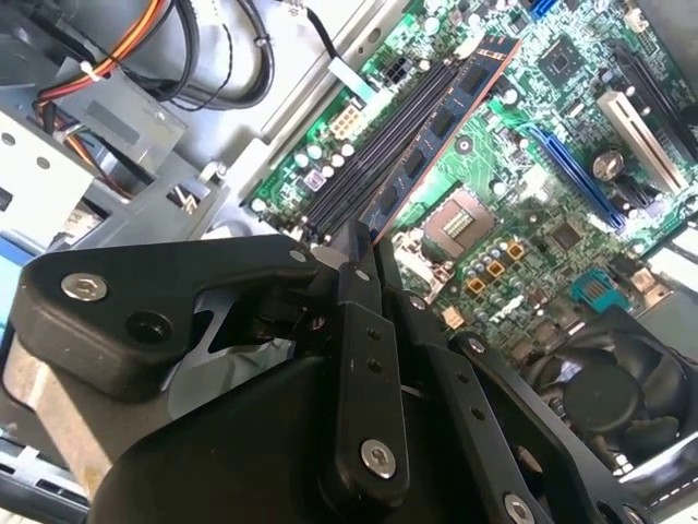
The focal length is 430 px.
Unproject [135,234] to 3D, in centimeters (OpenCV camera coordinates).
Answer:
(-8.9, -1.1, 18.0)

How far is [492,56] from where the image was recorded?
0.460 feet

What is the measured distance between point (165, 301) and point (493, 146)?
25.1 centimetres

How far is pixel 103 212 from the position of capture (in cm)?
17.8

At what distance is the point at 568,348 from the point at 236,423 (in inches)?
10.85

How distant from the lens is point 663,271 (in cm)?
30.2

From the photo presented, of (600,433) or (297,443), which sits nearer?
(297,443)

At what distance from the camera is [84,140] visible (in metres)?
0.25

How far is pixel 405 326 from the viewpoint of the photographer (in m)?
0.11

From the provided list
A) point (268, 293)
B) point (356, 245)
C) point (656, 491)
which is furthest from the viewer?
point (656, 491)

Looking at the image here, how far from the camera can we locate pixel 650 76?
25.4 centimetres

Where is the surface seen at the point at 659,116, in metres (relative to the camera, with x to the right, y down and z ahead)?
(0.193, -0.090, 0.265)

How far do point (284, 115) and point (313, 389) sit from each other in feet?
0.75

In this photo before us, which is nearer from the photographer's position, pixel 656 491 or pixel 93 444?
pixel 93 444

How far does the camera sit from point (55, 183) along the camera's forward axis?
127 millimetres

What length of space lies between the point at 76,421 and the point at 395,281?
9.4cm

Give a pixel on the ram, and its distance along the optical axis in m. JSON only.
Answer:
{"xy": [446, 120], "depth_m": 0.146}

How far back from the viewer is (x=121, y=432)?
62 millimetres
